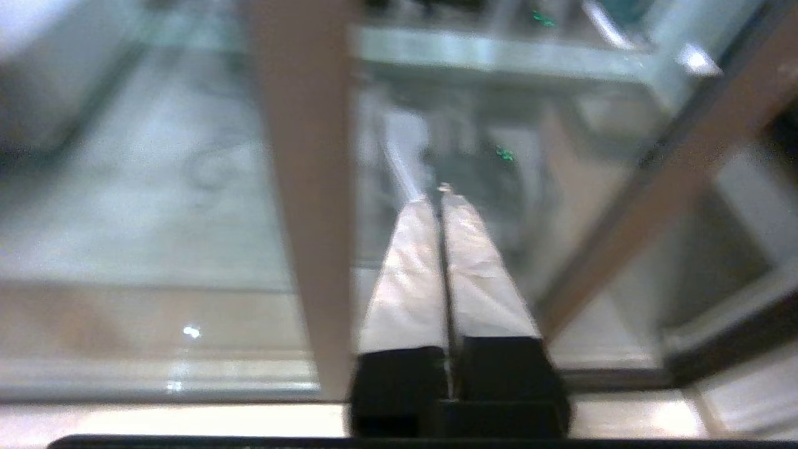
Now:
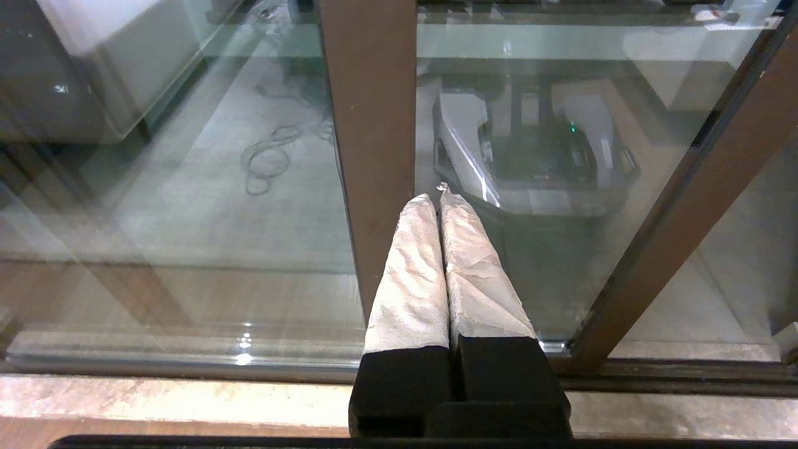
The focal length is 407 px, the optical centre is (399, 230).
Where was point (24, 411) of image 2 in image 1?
out of view
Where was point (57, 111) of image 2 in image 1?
out of view
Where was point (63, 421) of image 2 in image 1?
out of view
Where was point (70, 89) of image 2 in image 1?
out of view
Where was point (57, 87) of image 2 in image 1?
out of view
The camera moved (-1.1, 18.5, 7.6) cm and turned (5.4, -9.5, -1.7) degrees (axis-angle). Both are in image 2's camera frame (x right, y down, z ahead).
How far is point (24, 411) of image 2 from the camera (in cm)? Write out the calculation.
In image 1: out of view, so can't triangulate
Estimated depth ≈ 107.8 cm
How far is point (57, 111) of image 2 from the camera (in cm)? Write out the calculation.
In image 1: out of view, so can't triangulate
Estimated depth ≈ 47.8 cm
